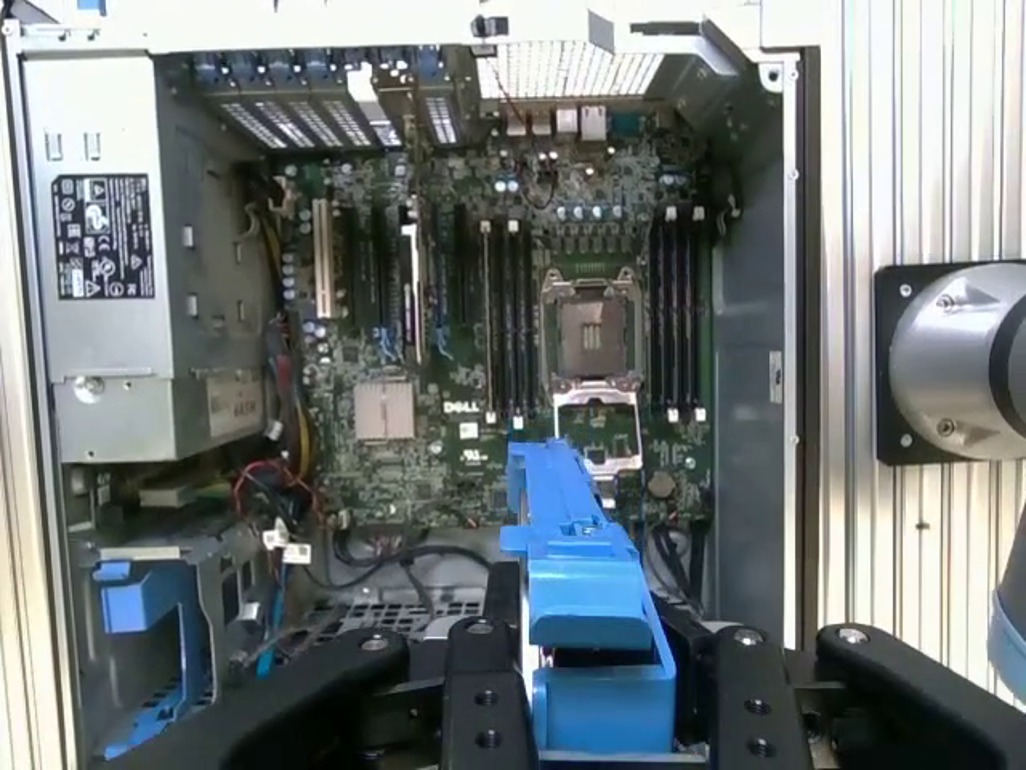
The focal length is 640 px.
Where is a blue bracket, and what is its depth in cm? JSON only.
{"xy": [589, 600], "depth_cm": 11.1}
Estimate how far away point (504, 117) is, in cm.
45.8
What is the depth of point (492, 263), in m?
0.479
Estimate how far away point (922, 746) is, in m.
0.093
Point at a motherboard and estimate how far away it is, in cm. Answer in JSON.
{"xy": [507, 289], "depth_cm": 48.1}
